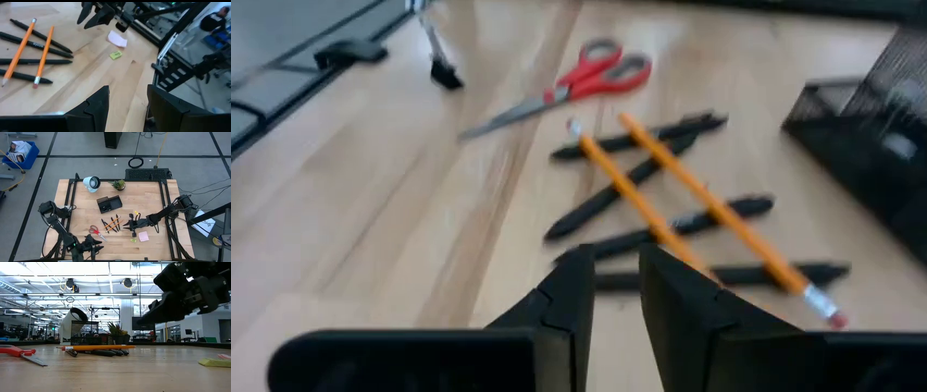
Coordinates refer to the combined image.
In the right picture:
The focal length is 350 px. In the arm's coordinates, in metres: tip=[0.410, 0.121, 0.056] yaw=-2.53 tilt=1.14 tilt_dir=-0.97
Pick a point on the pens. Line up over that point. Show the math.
Pens: pixel (697, 223)
Spot straight below the gripper: (602, 344)
Error right in the picture ≈ 0.055 m
Error up in the picture ≈ 0.065 m
Picture right, in the arm's axes = (cos(yaw), sin(yaw)) = (cos(-2.53), sin(-2.53)) = (-0.819, -0.574)
Picture up, in the arm's axes = (-sin(yaw), cos(yaw)) = (0.574, -0.819)
Move = error right × picture right + error up × picture up = 0.055 × (-0.819, -0.574) + 0.065 × (0.574, -0.819) = (-0.008, -0.085) m
Goal = tip + move = (0.410, 0.121) + (-0.008, -0.085) = (0.402, 0.036) m
Distance to move = √((-0.008)² + (-0.085)²) = 0.085 m
Already lined up (within 0.02 m)? 0.085 ≥ 0.02, so no
